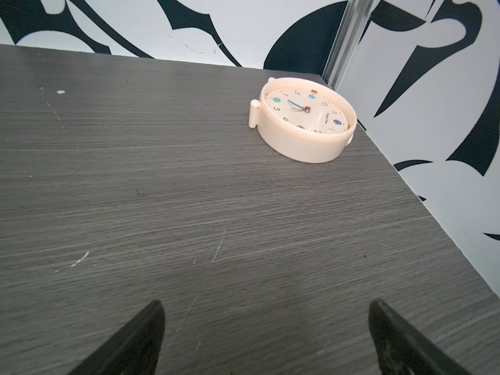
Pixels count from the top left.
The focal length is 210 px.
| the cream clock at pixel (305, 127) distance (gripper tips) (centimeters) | 19.3 |
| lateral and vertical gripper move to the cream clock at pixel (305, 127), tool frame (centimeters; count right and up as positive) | 4.2, 3.6 |
